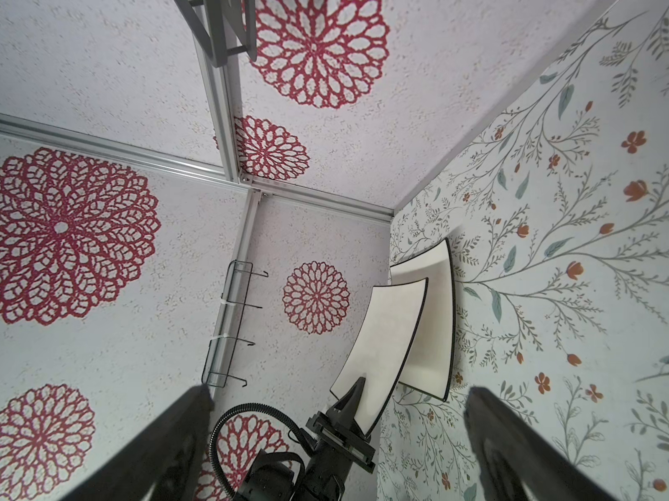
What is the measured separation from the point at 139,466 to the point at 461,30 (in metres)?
0.465

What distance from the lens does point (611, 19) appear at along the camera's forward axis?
25.7 centimetres

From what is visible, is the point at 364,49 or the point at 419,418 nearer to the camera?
the point at 364,49

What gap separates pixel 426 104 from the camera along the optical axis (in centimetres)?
45.3

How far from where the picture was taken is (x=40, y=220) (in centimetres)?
61.5

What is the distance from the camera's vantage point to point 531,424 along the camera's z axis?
27.3 cm

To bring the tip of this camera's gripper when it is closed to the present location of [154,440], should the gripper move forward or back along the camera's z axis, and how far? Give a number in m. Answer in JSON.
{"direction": "back", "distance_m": 0.025}

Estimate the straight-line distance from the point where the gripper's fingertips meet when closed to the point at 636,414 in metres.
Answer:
0.245

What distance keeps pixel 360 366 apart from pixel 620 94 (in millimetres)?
467

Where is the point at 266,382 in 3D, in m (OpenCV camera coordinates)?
(-0.149, 0.274, 0.633)

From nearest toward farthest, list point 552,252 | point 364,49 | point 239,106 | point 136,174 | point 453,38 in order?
point 552,252 → point 453,38 → point 364,49 → point 239,106 → point 136,174

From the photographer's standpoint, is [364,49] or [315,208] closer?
[364,49]

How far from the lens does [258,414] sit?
615 mm

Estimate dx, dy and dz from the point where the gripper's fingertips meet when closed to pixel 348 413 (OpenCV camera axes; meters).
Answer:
(0.020, 0.176, 0.321)

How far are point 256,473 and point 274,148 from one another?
1.760 feet

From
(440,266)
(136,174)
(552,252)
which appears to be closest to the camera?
(552,252)

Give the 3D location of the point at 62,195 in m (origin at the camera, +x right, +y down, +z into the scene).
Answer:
(-0.605, -0.116, 0.637)

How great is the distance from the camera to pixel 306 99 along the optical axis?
0.479 m

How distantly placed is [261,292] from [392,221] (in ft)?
1.198

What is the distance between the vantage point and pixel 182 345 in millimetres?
611

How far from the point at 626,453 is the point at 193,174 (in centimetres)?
80.8

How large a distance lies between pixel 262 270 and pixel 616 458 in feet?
2.059

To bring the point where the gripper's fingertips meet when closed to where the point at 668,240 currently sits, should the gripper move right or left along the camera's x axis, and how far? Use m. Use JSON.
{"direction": "right", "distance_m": 0.237}

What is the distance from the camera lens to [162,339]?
0.607 m

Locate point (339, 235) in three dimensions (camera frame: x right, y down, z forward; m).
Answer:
(0.015, -0.039, 0.765)

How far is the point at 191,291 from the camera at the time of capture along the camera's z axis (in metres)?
0.642

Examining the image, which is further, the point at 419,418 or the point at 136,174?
the point at 136,174
